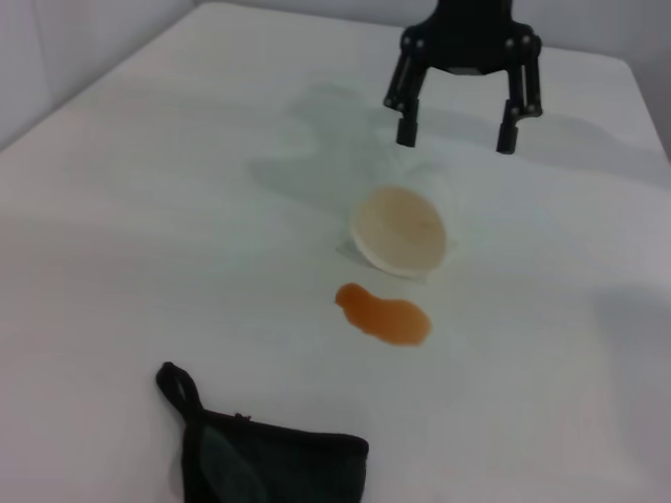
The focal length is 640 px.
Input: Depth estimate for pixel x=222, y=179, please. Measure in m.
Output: Around 0.545 m.
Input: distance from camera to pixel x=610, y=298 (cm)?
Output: Around 46.0 cm.
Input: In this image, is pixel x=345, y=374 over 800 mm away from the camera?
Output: No.
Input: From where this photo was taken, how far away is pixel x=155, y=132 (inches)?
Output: Around 23.7 in.
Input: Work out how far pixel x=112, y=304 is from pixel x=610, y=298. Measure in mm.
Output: Around 343 mm.
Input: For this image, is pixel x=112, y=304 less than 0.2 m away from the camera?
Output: No.
